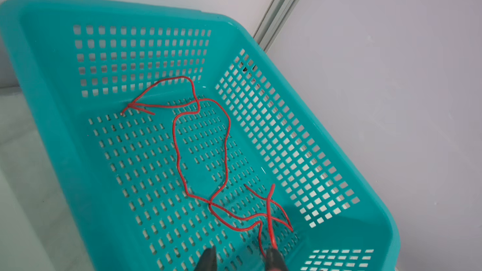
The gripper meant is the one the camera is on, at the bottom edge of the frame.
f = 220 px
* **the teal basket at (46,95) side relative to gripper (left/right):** left
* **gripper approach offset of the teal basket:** 7.6 cm
